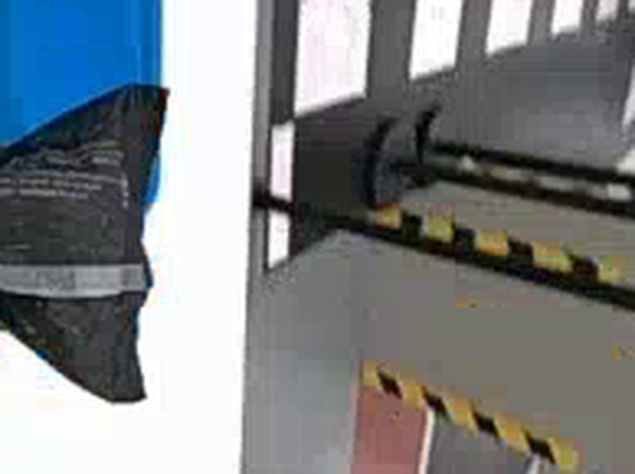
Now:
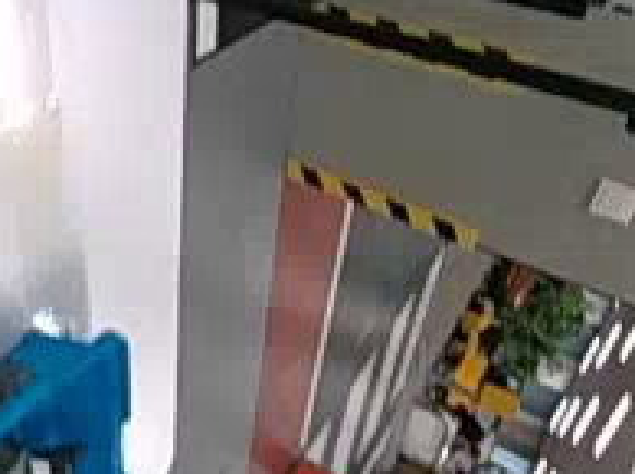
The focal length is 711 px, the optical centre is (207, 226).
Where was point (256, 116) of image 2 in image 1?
[330, 321]
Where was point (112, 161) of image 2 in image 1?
[165, 434]
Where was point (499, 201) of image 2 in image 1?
[599, 418]
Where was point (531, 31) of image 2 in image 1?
[616, 239]
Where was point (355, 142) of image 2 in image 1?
[434, 349]
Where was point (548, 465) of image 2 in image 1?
out of view
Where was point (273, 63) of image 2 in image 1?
[346, 269]
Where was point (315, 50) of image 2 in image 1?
[389, 255]
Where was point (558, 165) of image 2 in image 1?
out of view
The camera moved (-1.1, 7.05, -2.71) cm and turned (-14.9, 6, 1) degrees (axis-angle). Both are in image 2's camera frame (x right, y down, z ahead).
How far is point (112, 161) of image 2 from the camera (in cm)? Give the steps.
Match in image 1: (165, 434)
Lens distortion: small
Corrected for the turn = (165, 434) rotated by (14.9, -6, -1) degrees = (94, 246)
Shift in y = 246 - 161 = 85 px
Pixels from centre = 246 - 226 = 20 px
Depth = (focal length * move down - pixels from centre * move ahead) / shift = (711 * 7.05 - 20 * (-2.71)) / 85 = (5012.55 - (-54.2)) / 85 = 5066.75 / 85 = 59.6 cm
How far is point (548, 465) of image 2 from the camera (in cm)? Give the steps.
Match in image 1: out of view, so can't triangulate
Depth ≈ 892.4 cm
